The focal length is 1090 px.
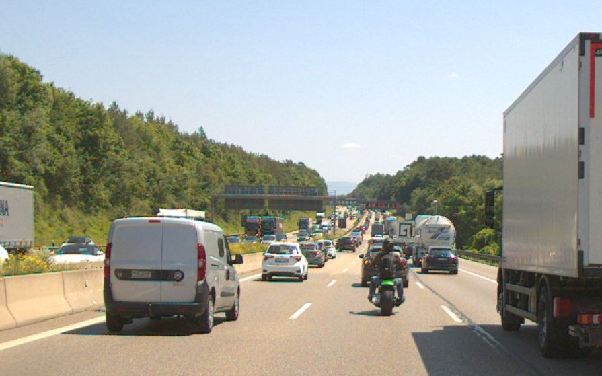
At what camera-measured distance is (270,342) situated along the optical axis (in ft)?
56.0

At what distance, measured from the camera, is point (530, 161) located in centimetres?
1665

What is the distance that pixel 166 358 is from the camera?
14.6 meters

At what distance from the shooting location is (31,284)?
20591 mm

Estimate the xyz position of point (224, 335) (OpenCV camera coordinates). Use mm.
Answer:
(-1259, 2332, 18175)

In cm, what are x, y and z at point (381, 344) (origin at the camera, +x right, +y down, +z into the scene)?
(125, 232, 1676)

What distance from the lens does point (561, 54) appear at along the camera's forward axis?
12.2 metres

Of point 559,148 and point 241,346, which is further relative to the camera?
point 241,346

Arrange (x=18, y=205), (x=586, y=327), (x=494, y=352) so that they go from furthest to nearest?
(x=18, y=205)
(x=494, y=352)
(x=586, y=327)

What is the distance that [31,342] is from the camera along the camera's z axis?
16604 millimetres

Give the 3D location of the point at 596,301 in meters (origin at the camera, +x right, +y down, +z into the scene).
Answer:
(3.90, 1.42, 14.03)

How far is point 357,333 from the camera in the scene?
1867 cm

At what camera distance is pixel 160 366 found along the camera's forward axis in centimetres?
1367

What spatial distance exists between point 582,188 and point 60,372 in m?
6.40

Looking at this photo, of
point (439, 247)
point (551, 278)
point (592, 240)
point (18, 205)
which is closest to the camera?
point (592, 240)

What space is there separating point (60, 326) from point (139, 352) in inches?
189

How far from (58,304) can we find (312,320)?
4.98 metres

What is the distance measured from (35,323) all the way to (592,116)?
38.5 feet

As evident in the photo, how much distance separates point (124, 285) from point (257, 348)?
2987 millimetres

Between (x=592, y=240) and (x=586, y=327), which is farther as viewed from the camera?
(x=586, y=327)

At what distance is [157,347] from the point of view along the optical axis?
16100 mm

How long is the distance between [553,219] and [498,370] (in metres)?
2.32

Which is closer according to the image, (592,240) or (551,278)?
(592,240)
